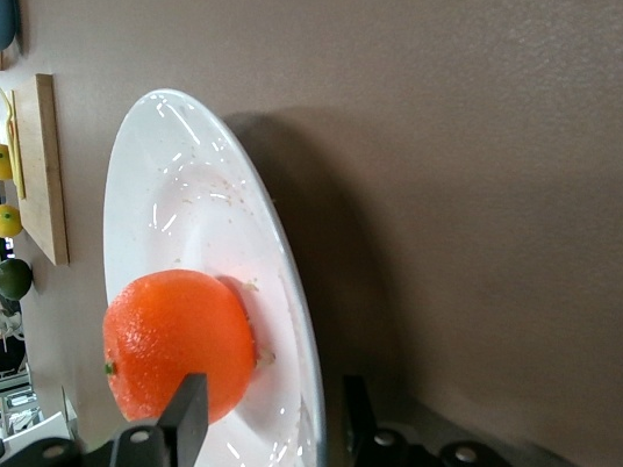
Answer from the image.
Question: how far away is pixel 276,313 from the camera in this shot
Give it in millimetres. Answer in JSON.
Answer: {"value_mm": 189}

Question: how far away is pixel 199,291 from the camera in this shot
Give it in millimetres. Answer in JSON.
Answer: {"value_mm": 194}

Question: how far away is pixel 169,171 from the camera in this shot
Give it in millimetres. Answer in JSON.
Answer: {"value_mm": 230}

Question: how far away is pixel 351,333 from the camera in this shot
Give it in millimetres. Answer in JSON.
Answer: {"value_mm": 168}

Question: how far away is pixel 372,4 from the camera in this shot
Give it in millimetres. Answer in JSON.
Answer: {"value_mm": 143}

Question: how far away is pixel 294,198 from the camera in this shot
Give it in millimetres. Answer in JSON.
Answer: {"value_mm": 186}

